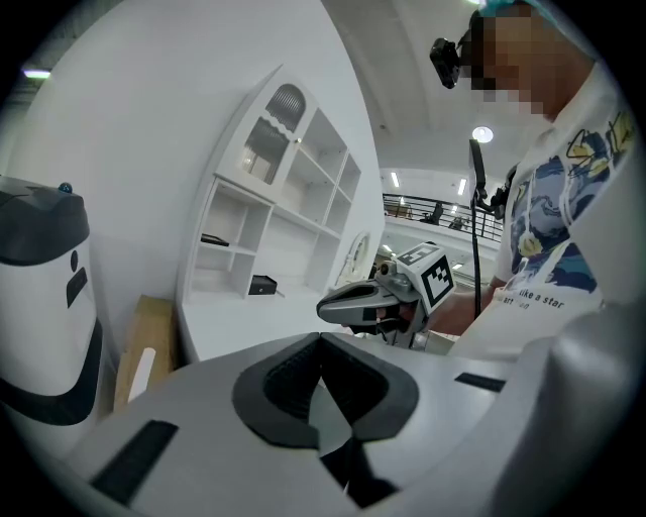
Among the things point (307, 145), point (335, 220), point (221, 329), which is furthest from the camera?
point (335, 220)

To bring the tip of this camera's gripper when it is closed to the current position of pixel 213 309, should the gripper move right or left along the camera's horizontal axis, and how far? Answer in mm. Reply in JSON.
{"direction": "left", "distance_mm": 431}

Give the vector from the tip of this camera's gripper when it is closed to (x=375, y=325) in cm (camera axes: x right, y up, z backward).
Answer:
(7.1, -4.4, -9.3)

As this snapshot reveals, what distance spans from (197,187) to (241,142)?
0.305m

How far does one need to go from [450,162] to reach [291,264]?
15.944 feet

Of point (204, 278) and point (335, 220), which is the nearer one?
point (204, 278)

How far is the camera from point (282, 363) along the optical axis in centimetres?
6.7

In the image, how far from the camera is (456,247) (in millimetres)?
3158

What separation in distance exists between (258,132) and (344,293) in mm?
681

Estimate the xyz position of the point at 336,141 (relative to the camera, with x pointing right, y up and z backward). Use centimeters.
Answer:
(10.7, 80.4, -89.8)

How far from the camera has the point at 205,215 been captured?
45.8 cm

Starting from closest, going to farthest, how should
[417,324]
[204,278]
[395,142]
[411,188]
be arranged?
1. [417,324]
2. [204,278]
3. [395,142]
4. [411,188]

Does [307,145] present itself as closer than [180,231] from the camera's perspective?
No

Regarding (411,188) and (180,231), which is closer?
(180,231)

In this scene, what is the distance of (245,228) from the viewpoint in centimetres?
76.8

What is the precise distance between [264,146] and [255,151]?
0.159ft

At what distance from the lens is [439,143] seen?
2.839 metres

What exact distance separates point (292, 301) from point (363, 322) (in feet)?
2.645

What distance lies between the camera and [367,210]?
1968 mm

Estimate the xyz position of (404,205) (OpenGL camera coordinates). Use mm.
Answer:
(2574, 1647, -4250)

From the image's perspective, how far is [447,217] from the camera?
362.9cm

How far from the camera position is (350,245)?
1858 mm

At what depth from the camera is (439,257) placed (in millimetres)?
166

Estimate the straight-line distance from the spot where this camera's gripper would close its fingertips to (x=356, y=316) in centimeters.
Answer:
8.7

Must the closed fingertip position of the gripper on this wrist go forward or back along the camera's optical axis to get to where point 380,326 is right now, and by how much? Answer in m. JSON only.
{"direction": "forward", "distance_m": 0.089}

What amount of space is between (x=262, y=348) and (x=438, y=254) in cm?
21.1

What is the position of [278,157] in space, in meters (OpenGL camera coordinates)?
(-0.189, 0.448, -0.587)
